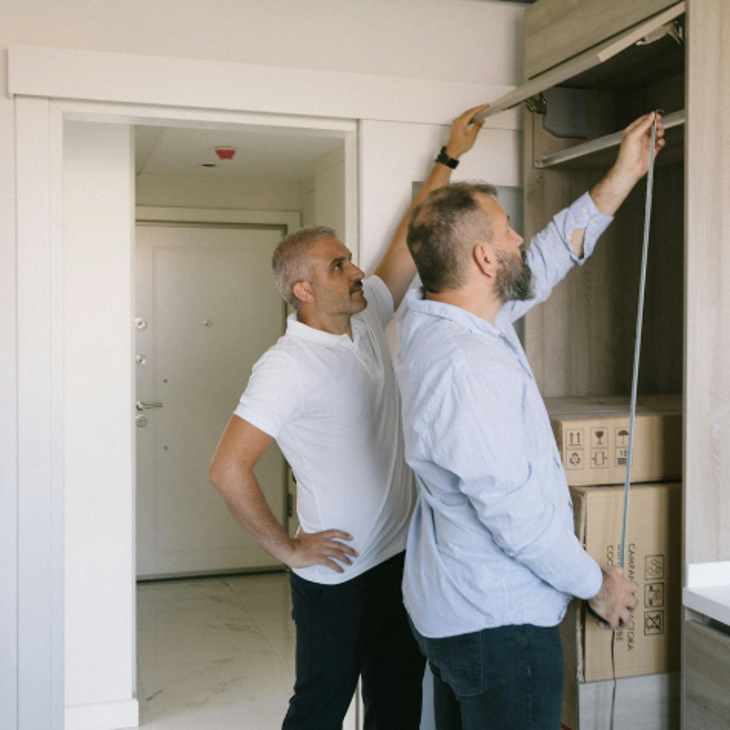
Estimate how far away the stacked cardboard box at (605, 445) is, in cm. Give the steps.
Edge pixels: (556, 442), (681, 438)
True size: about 29.6 cm
Apparent size = sqrt((681 - 556)^2 + (442 - 438)^2) = 125 px
Focal length: about 930 px
Distance = focal length * true size / apparent size = 930 * 29.6 / 125 = 220.2 cm
